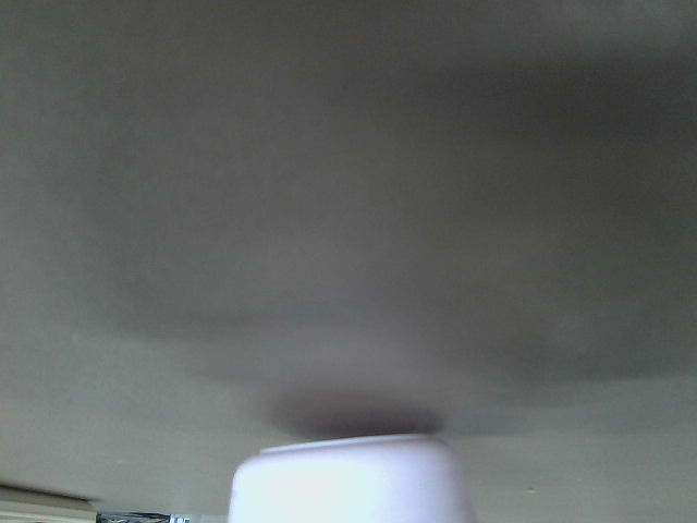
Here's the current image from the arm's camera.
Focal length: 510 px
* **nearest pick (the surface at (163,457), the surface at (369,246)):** The surface at (369,246)
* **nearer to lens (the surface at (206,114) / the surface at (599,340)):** The surface at (206,114)
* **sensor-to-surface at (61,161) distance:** 4.7 cm
